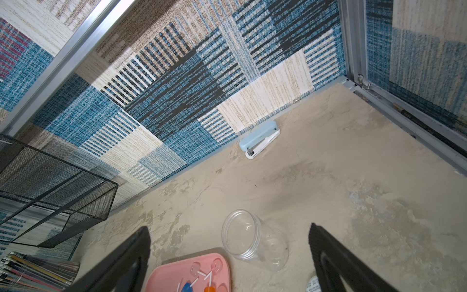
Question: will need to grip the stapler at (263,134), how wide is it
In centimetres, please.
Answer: Probably around 5.4 centimetres.

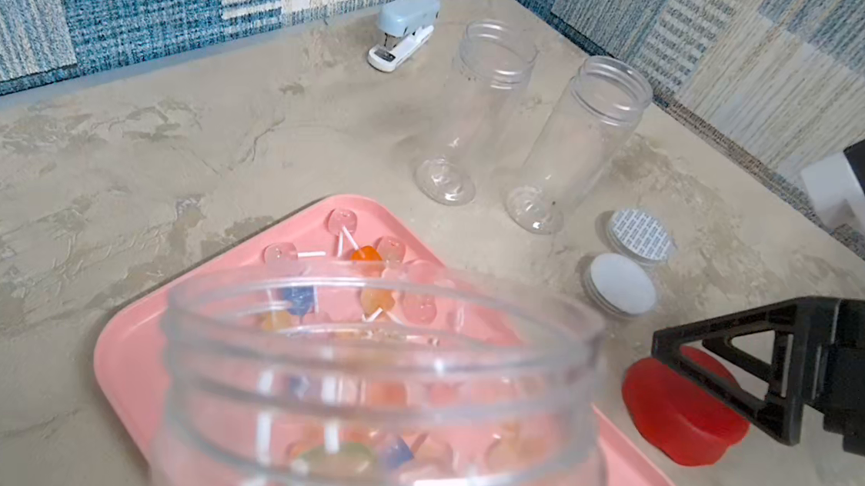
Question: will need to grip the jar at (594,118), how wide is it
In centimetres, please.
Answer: Probably around 5.3 centimetres.

